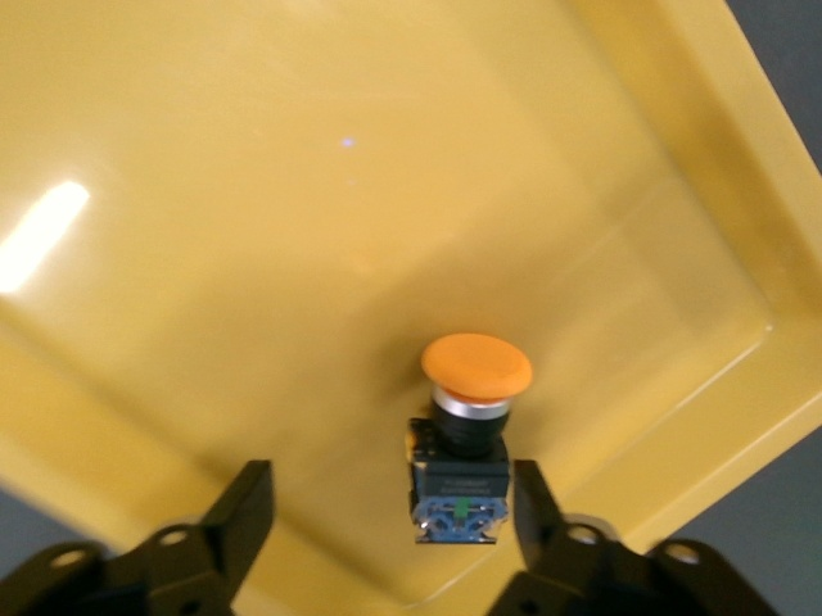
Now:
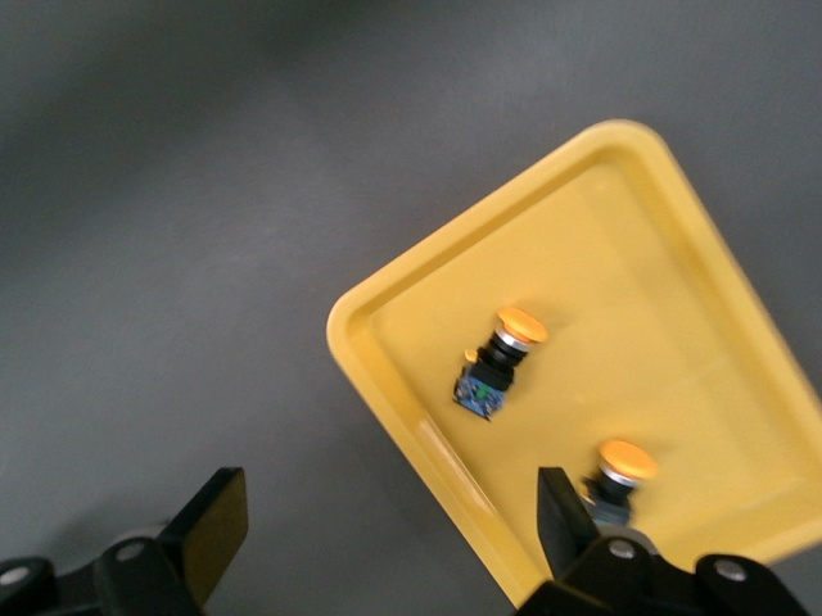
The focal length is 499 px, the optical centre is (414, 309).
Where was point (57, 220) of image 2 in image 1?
out of view
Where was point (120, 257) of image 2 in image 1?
out of view
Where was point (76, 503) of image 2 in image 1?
out of view
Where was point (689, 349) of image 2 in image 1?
[557, 113]
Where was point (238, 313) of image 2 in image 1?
out of view
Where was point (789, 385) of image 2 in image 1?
[763, 135]
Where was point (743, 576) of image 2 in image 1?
on the gripper
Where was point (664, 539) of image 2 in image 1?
[573, 485]
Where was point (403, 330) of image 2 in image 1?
out of view
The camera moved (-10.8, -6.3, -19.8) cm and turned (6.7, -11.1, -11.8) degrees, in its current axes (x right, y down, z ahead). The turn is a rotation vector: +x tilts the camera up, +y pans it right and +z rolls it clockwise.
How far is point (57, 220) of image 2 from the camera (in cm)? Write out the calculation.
In image 1: out of view, so can't triangulate
Depth by eye ≈ 41.6 cm
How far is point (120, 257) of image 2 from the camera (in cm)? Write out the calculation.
In image 1: out of view, so can't triangulate
Depth by eye ≈ 41.5 cm
